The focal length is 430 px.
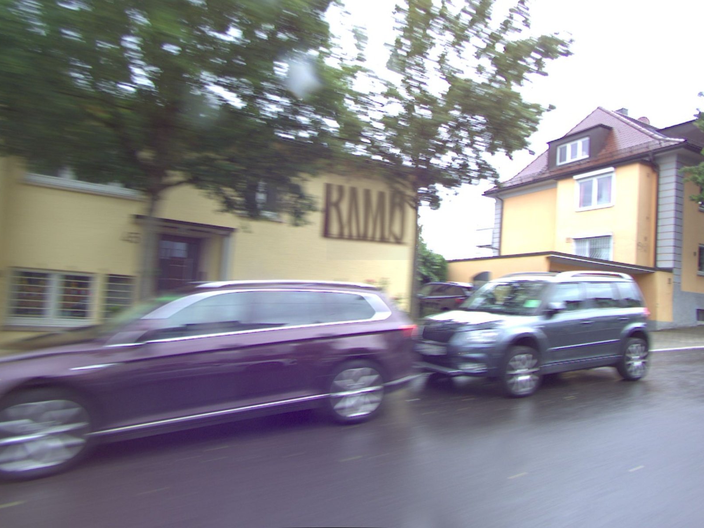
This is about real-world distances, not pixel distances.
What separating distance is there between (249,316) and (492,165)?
7.56 metres

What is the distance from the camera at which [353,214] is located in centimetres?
1308

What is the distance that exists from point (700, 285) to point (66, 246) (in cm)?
2449

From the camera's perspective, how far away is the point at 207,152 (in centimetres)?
746

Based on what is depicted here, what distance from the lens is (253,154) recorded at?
695 centimetres

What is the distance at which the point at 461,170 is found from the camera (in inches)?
402

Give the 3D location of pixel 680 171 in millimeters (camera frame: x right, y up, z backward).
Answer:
(14367, 3875, -19547)

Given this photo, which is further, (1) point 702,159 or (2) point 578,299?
(1) point 702,159

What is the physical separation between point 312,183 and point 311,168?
470cm

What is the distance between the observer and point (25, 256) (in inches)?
356

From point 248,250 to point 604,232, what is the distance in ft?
55.8

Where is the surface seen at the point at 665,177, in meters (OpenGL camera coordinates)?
(13.57, 3.60, -19.32)

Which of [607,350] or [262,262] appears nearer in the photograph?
[607,350]

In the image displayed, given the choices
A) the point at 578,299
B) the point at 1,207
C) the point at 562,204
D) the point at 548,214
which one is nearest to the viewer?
the point at 578,299

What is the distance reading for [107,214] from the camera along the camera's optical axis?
9.80m

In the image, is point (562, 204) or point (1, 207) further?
point (562, 204)

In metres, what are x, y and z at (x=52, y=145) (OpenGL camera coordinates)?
(-4.04, 1.53, -5.69)

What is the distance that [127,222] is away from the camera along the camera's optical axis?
9.98 metres

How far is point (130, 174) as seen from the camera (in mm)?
6385

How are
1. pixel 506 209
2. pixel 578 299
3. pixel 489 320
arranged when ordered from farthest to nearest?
pixel 506 209 → pixel 578 299 → pixel 489 320

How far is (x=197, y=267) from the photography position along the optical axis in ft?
35.1

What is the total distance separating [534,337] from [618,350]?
84.0 inches

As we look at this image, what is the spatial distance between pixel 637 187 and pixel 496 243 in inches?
350
